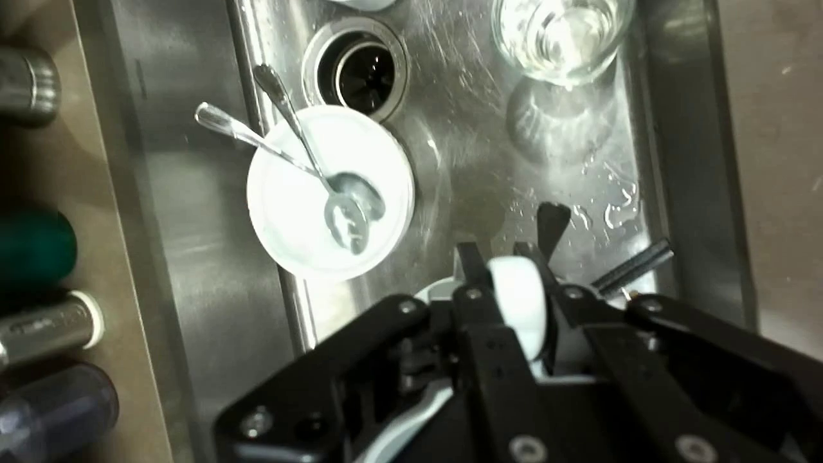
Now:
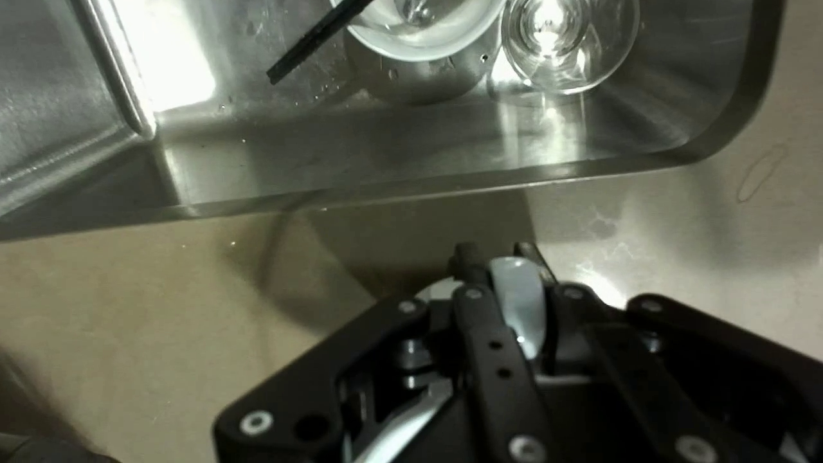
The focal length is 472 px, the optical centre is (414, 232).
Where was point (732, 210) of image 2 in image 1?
out of view
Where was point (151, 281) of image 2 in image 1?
out of view
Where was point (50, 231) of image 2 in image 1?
out of view
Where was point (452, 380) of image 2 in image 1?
on the gripper
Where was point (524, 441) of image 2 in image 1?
on the gripper
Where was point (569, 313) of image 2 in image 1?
on the gripper
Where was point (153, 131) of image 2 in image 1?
hidden
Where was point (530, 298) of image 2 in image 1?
moved
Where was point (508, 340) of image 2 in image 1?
on the gripper
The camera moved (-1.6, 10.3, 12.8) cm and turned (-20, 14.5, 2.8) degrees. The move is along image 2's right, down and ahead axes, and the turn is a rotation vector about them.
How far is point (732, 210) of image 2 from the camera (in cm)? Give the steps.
In image 1: out of view, so can't triangulate
Estimated depth ≈ 19.6 cm
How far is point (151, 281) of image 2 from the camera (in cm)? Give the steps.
In image 1: out of view, so can't triangulate
Estimated depth ≈ 23.7 cm
